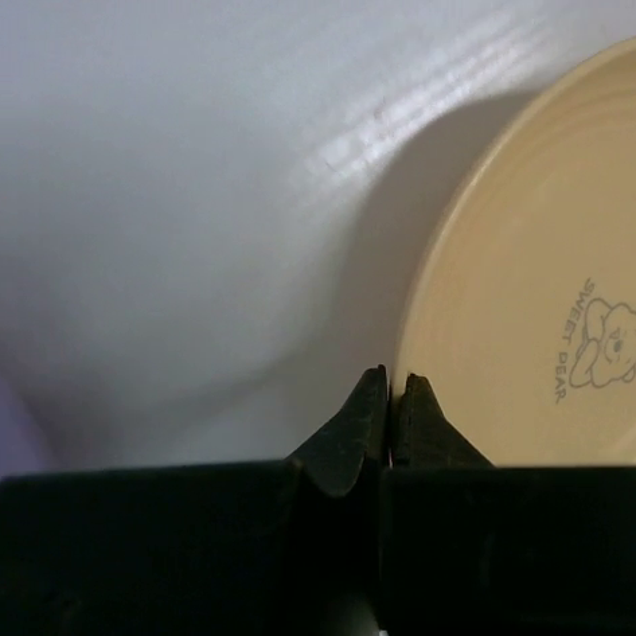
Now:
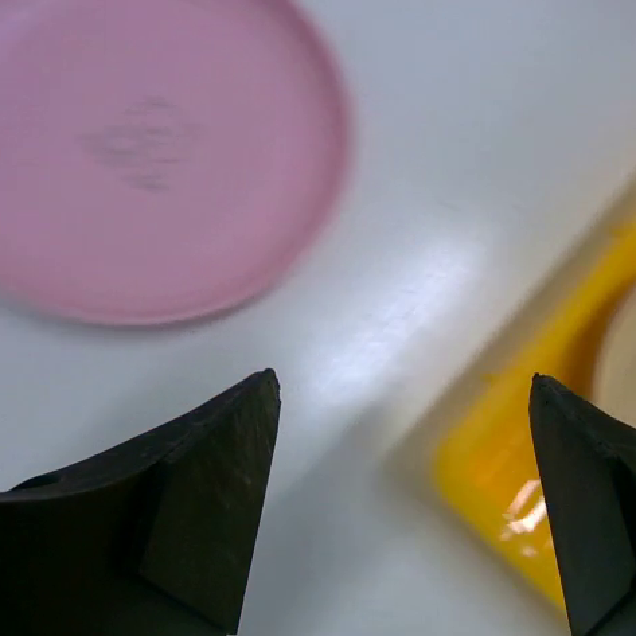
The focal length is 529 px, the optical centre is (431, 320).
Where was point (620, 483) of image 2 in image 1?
on the gripper
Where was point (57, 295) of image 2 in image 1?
out of view
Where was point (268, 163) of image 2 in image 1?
out of view
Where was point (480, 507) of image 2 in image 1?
out of view
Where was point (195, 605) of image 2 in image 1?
on the gripper
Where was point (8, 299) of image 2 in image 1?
out of view
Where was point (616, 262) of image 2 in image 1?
out of view
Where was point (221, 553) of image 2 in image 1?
on the gripper
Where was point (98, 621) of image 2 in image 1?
on the gripper
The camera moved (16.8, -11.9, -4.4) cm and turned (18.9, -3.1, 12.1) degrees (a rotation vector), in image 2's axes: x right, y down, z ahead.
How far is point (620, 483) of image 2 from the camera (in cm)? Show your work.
Same point in image 1: it moves with the camera, so can't triangulate
Estimated depth ≈ 8.1 cm
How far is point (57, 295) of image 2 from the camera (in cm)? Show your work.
Same point in image 1: out of view, so can't triangulate
Estimated depth ≈ 24.0 cm
